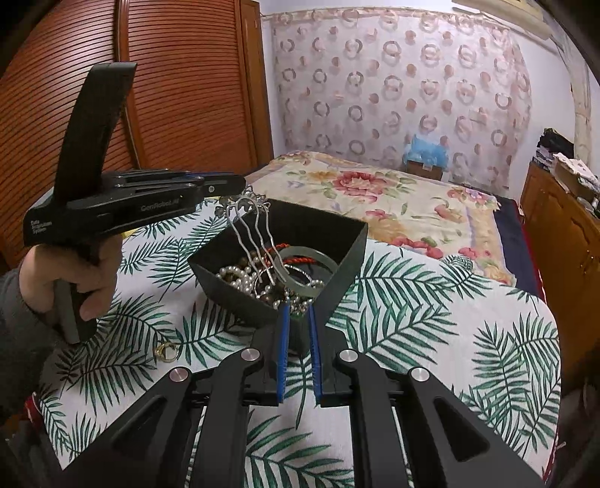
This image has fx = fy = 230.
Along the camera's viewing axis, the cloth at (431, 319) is 7.4 inches out.
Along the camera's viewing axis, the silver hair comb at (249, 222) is 10.1 inches out.
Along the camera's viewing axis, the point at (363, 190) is 40.5 inches out.
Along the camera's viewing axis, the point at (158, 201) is 4.1 inches out.
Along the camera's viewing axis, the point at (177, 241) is 12.8 inches out.
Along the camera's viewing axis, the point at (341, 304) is 8.5 inches out.
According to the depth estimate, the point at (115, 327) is 8.0 inches from the camera.
